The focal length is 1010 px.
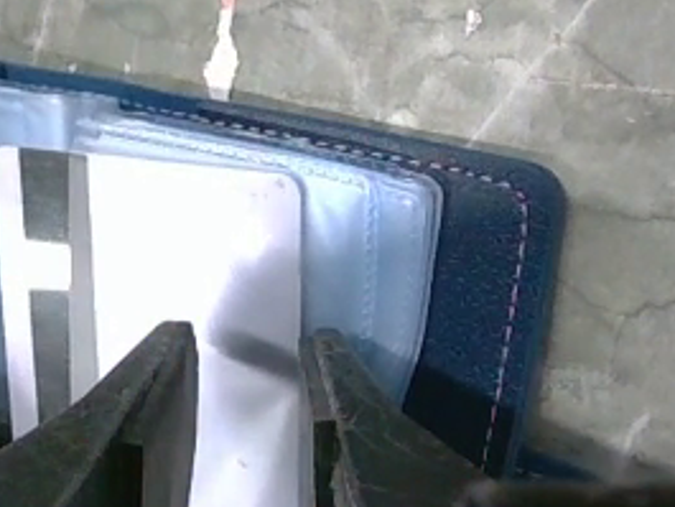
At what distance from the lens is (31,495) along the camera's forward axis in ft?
0.275

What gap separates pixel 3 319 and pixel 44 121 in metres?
0.037

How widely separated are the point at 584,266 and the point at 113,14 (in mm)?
87

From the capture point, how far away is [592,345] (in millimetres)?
134

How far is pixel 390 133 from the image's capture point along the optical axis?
0.463 feet

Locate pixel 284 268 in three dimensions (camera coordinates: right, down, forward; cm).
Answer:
(-0.8, 0.2, 14.8)

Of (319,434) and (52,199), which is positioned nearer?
(319,434)

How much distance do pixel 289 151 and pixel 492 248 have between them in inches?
1.31

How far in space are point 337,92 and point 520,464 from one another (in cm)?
5.9

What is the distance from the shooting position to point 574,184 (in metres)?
0.130

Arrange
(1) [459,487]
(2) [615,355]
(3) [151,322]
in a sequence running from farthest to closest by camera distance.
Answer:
(3) [151,322]
(2) [615,355]
(1) [459,487]

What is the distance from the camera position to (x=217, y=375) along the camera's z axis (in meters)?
0.158

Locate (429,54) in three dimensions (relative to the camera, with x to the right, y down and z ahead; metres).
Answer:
(0.012, -0.027, 0.136)

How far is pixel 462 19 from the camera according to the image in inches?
5.18

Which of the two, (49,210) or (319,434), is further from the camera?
(49,210)

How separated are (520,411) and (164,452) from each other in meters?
0.052

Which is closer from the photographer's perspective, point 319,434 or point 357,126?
point 319,434

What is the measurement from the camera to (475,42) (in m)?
0.132

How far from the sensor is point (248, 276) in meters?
0.151

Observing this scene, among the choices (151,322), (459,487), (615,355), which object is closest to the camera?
(459,487)

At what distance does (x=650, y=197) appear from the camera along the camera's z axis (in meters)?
0.125

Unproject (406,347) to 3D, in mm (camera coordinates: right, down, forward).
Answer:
(10, 13, 144)

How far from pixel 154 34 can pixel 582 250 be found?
0.077m
